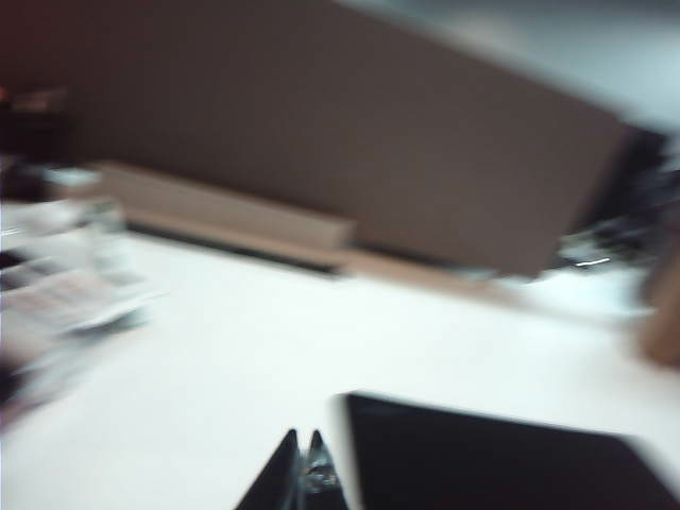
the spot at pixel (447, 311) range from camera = 71.0 centimetres
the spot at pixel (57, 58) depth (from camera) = 61.8 centimetres
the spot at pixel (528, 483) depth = 41.2 centimetres
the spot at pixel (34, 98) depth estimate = 61.9 centimetres
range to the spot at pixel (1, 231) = 48.4 centimetres
